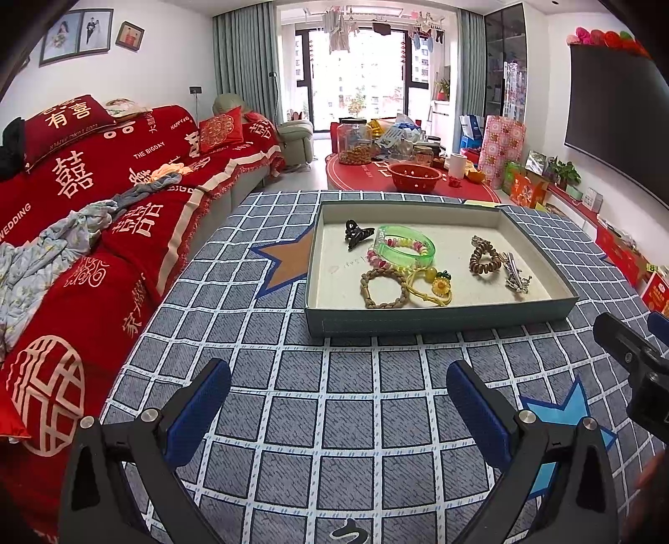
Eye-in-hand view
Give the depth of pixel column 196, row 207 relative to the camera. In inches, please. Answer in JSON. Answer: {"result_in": 36.7}
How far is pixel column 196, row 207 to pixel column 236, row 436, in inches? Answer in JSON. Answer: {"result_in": 40.9}
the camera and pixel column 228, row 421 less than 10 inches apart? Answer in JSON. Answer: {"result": true}
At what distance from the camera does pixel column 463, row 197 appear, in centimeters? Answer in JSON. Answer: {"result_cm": 77.2}
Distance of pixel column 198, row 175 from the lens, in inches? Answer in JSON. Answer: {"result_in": 42.0}
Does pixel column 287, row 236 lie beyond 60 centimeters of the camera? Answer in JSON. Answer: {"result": false}
